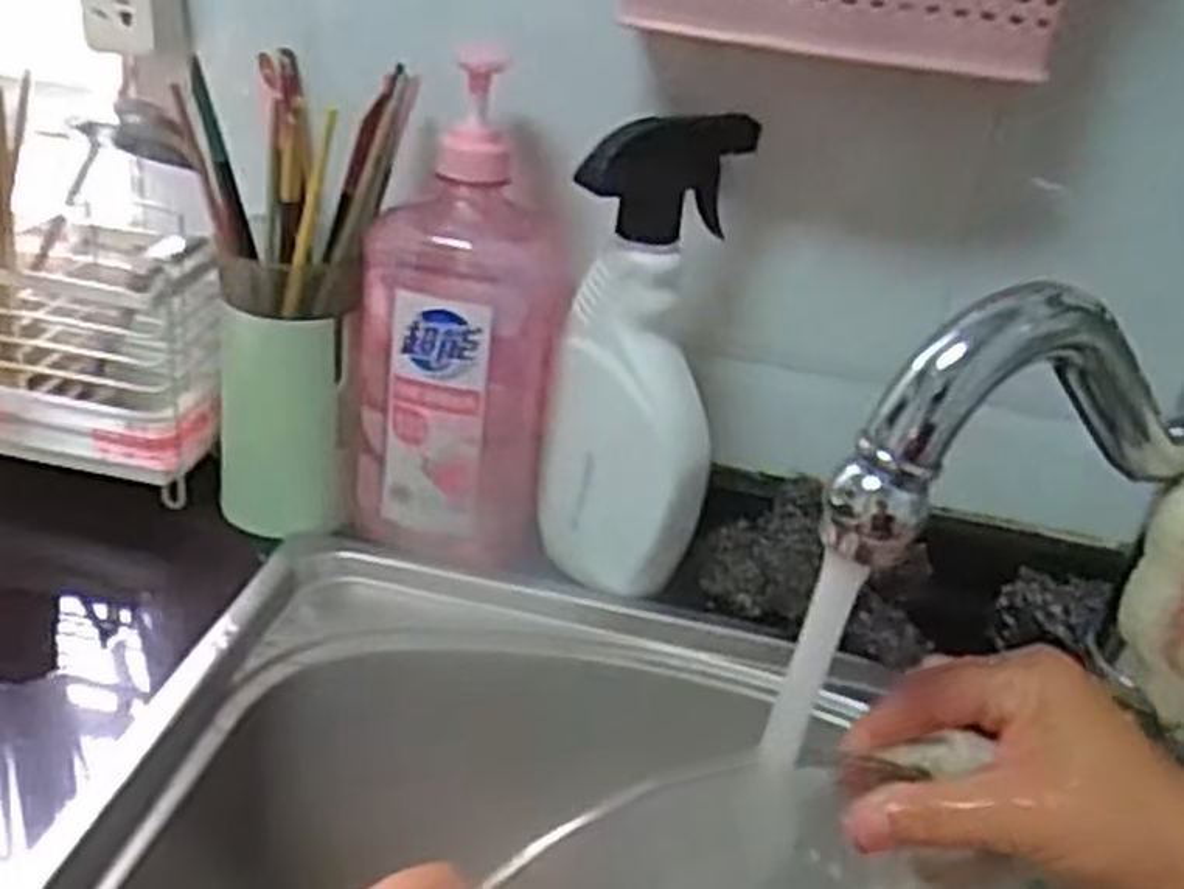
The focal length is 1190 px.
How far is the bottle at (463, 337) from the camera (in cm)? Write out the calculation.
Opposite edges: (479, 46), (450, 559)
Real size ~ 26.1 cm
Size in pixels = sqrt((479 - 450)**2 + (559 - 46)**2) = 514 px
Depth = focal length * real size / size in pixels = 1190 * 26.1 / 514 = 60.4 cm
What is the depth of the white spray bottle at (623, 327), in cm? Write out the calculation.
Opposite edges: (676, 115), (602, 592)
Real size ~ 23.9 cm
Size in pixels = sqrt((676 - 602)**2 + (592 - 115)**2) = 483 px
Depth = focal length * real size / size in pixels = 1190 * 23.9 / 483 = 58.9 cm
